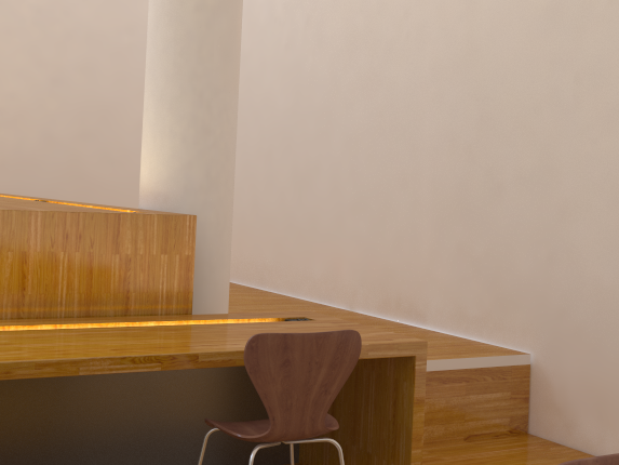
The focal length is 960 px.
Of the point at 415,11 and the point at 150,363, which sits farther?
the point at 415,11

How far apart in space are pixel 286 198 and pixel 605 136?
2.81 meters

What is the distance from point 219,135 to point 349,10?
85.0 inches

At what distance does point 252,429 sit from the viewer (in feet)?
9.60

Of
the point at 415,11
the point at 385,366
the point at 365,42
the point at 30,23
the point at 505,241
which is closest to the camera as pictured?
the point at 385,366

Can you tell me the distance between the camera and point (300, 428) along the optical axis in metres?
2.81

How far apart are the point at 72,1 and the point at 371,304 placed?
329 centimetres

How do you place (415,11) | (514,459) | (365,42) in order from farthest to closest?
1. (365,42)
2. (415,11)
3. (514,459)

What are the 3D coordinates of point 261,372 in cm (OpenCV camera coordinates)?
(-13, 39, 271)

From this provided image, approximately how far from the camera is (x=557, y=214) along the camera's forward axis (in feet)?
14.7

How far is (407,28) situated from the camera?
548cm

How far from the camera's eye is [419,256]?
5366 millimetres

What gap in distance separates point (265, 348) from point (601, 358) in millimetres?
2114

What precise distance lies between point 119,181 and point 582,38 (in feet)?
13.3

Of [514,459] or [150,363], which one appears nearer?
[150,363]

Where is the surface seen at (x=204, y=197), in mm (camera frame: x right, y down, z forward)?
(-457, -154, 4163)

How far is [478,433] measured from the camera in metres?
4.47

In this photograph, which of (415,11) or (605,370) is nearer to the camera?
(605,370)

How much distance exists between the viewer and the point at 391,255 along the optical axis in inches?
220

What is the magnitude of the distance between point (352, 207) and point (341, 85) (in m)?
0.79

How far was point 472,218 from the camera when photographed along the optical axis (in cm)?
499

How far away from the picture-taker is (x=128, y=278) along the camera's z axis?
11.7ft

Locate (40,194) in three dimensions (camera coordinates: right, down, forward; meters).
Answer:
(-1.98, -0.28, 7.01)
